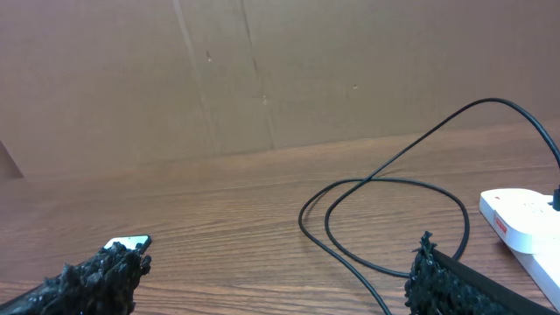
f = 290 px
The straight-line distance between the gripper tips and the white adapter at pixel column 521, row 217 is 11.2 inches.
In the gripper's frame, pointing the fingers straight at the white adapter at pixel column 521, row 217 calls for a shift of 9.0 inches to the right and 3.6 inches down.
